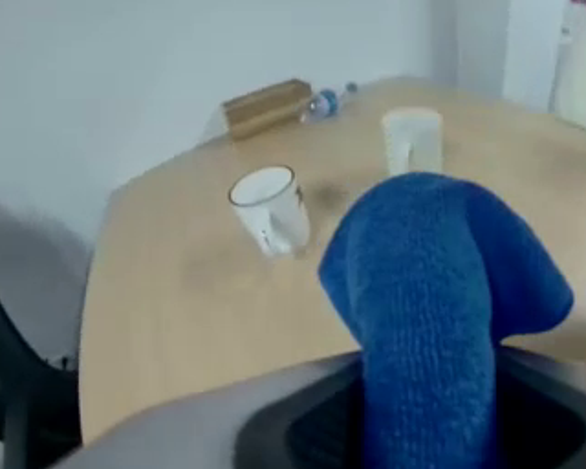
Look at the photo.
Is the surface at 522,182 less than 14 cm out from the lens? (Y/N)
N
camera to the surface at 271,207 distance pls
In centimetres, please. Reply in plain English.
It's roughly 30.4 cm from the lens.
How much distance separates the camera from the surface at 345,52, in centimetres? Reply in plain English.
77.8 cm from the camera.
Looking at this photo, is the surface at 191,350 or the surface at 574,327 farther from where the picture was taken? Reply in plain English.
The surface at 191,350 is further away.
